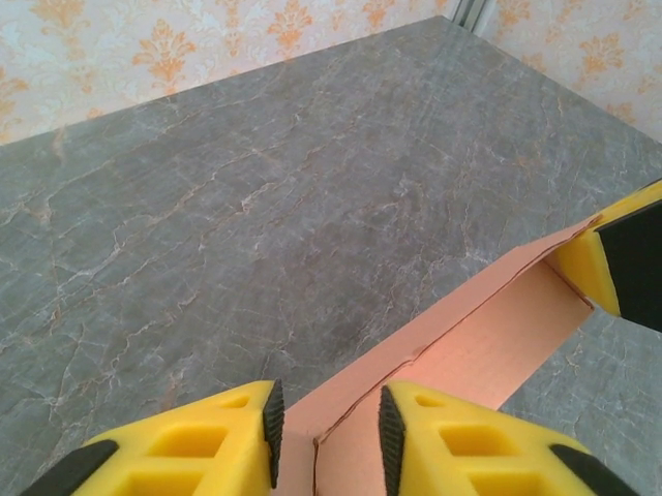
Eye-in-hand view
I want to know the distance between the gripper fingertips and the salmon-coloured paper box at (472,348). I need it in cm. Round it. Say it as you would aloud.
Eight centimetres
